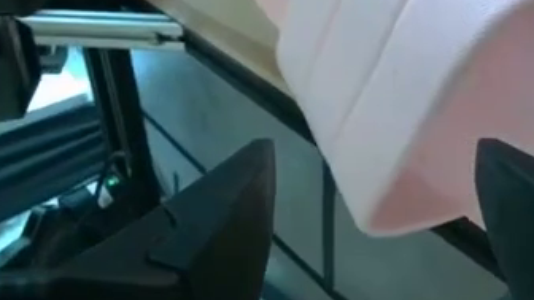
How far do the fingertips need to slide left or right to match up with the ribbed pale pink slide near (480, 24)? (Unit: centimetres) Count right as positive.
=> +2.1
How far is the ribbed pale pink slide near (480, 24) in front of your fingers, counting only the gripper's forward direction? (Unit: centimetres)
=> 1.7
